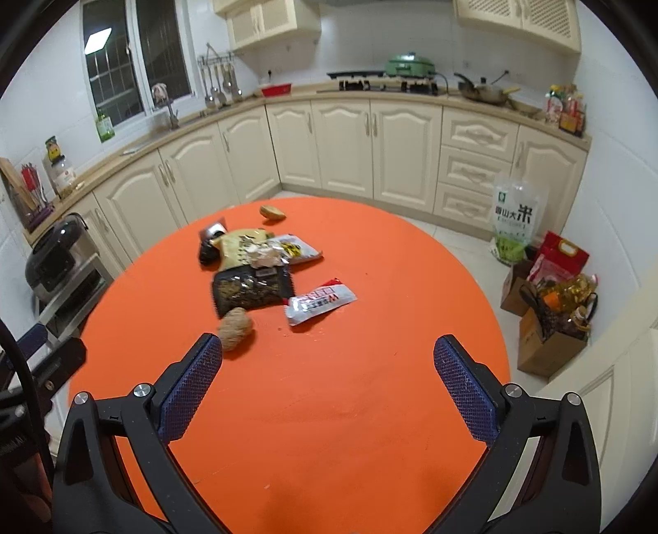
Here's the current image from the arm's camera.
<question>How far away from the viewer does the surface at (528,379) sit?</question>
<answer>I'd estimate 73.1 centimeters.</answer>
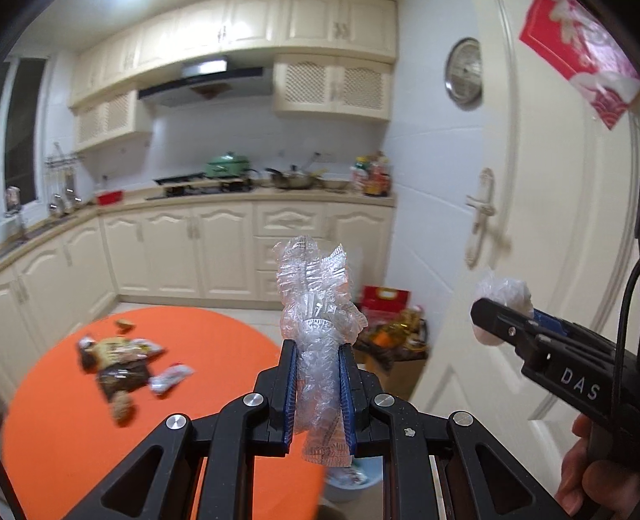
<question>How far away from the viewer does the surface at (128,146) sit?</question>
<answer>I'd estimate 179.5 centimeters.</answer>
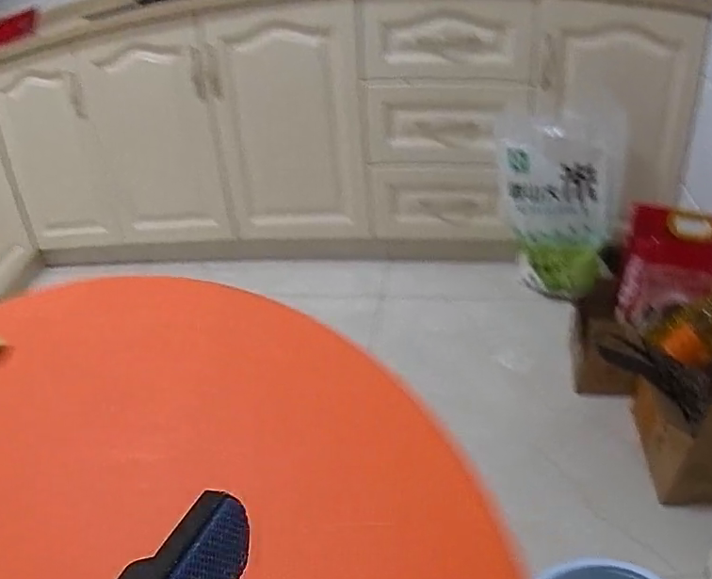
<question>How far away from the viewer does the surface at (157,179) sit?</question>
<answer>I'd estimate 171.3 centimeters.</answer>
